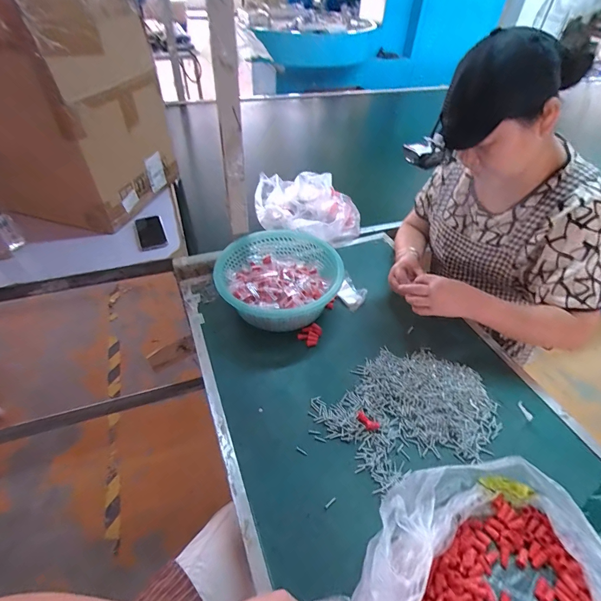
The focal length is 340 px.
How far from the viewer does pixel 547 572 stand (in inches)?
18.44

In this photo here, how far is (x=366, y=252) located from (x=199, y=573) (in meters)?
0.80

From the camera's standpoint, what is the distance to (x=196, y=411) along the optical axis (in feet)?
4.33

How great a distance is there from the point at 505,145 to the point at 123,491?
148.4cm

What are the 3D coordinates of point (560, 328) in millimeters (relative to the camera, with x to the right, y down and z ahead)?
(511, 56, 672)

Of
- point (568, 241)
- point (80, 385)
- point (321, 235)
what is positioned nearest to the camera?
point (568, 241)

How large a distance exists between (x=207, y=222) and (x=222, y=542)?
5.001 ft

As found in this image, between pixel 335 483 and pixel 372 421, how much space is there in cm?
12.1

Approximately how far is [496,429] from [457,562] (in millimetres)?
236

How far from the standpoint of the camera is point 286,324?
700 millimetres

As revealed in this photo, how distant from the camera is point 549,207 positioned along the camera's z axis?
661 mm

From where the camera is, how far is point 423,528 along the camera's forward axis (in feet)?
1.45

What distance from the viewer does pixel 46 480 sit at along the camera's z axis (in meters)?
1.20

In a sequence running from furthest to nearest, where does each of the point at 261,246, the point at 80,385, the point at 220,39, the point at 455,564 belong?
the point at 80,385, the point at 261,246, the point at 220,39, the point at 455,564

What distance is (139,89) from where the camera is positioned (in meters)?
0.91

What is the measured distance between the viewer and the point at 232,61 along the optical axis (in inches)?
23.54

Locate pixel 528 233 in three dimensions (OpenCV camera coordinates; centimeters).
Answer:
(46.0, -13.5, 69.1)

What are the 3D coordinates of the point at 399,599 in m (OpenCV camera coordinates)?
(0.110, 0.332, 0.379)

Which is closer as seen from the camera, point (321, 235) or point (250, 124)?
point (321, 235)

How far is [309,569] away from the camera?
0.47 meters

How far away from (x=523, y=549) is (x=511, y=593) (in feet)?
0.20

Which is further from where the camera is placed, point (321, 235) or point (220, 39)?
point (321, 235)
